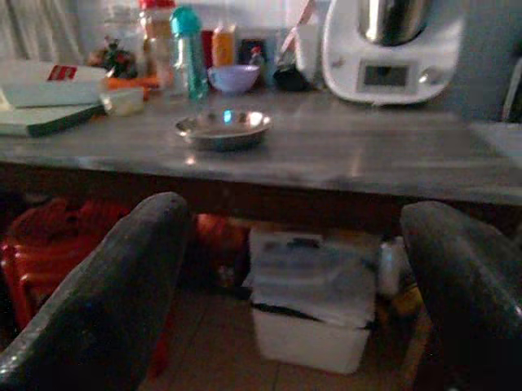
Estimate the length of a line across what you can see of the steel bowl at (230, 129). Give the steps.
Actual size ≈ 13.5 cm
Endpoints: (178, 133), (269, 127)
Size in the image = √((269 − 178)² + (133 − 127)²) = 91 px
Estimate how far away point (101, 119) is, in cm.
67.7
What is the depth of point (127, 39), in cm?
101.0
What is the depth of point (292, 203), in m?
0.439
